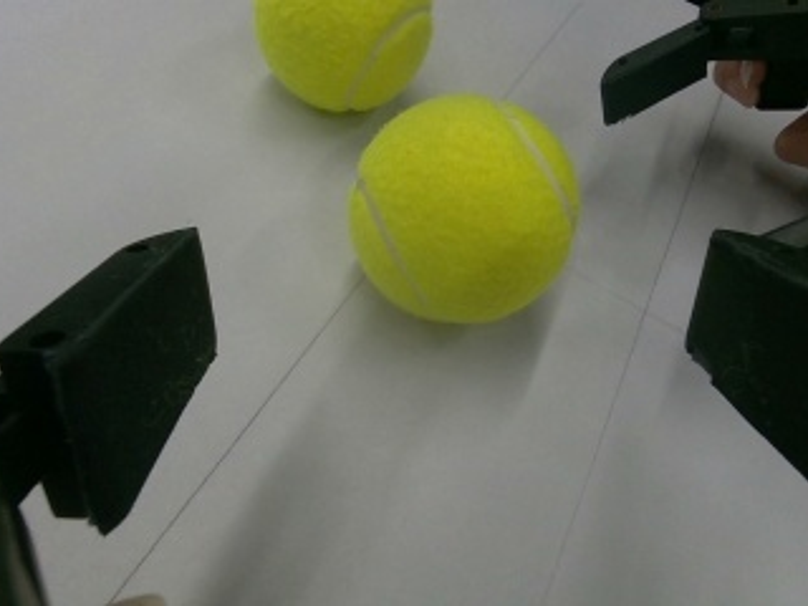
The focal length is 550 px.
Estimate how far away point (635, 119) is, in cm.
27.0
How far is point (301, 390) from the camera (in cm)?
16.1
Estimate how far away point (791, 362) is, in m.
0.075
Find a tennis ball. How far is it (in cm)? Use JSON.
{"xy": [463, 195], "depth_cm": 13.4}
